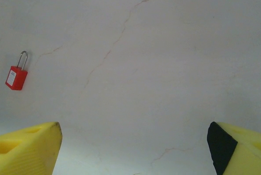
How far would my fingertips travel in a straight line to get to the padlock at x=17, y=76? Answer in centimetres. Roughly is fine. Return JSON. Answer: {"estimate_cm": 38}
